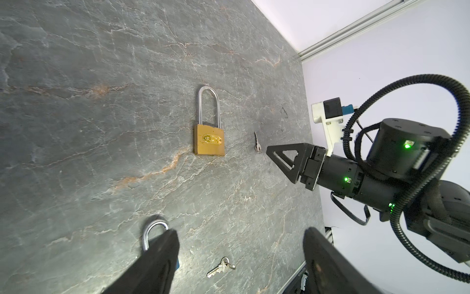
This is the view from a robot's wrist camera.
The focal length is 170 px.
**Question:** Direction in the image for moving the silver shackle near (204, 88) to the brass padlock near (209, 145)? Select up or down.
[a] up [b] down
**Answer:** b

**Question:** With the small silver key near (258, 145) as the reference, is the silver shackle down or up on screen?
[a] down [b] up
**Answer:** b

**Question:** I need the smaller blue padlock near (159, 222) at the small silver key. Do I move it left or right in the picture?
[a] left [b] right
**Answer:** b

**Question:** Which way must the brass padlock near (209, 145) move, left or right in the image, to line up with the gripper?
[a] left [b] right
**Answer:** b

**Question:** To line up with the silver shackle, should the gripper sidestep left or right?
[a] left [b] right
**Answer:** a

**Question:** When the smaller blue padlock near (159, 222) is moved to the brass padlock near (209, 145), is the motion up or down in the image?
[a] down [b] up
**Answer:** b

